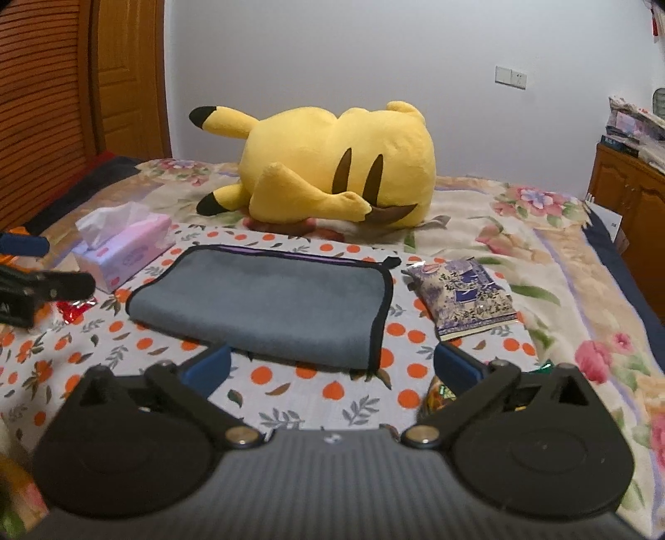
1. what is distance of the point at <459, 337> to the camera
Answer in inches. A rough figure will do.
13 in
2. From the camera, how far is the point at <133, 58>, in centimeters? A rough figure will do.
112 cm
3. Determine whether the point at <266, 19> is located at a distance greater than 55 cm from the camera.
yes
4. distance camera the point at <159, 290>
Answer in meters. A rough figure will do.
0.34 m
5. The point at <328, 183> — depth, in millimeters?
529 mm
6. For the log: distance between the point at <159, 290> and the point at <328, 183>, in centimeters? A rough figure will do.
33 cm
